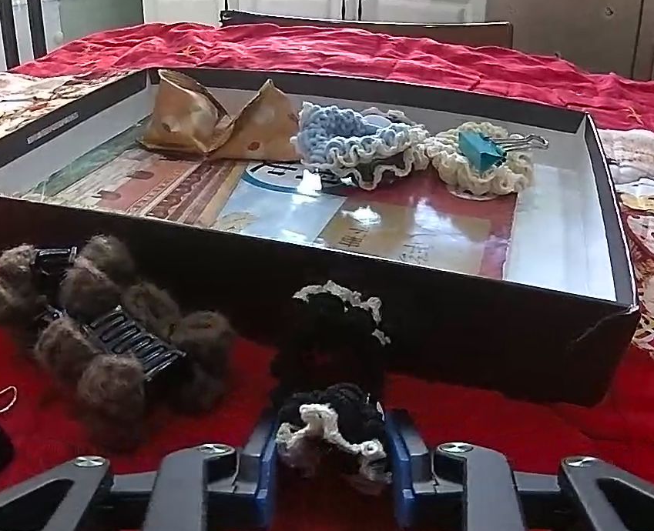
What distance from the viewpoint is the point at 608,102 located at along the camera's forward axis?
18.00 inches

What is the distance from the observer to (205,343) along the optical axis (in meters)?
0.17

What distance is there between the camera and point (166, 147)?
337 mm

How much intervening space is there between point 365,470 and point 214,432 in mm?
66

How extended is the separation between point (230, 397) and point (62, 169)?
0.22 m

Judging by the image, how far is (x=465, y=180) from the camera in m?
0.29

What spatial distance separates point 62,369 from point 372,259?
0.323 feet

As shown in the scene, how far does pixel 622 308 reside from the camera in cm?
15.1

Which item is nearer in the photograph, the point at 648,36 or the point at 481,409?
the point at 481,409

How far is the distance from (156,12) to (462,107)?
81.14 inches

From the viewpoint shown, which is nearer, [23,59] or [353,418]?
[353,418]

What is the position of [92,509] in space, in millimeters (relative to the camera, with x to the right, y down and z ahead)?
(-34, 35, 74)

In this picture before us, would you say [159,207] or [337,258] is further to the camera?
[159,207]

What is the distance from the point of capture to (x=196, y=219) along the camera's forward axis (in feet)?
0.88

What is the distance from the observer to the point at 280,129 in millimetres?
320

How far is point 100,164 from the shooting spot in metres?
0.33

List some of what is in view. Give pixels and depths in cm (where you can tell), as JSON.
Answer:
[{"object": "tray", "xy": [608, 261]}, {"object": "black scrunchie", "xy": [331, 415], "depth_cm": 11.6}]

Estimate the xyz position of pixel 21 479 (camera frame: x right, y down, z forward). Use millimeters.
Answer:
(-92, 63, 146)
